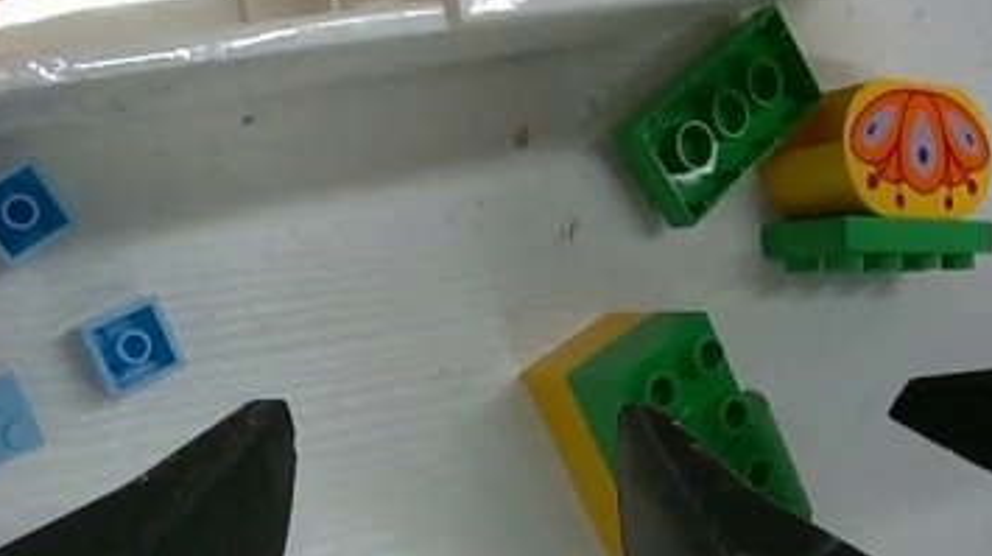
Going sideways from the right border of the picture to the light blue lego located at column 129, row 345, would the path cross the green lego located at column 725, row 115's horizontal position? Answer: Yes
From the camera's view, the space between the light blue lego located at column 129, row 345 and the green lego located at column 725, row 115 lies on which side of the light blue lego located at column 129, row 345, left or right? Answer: Right
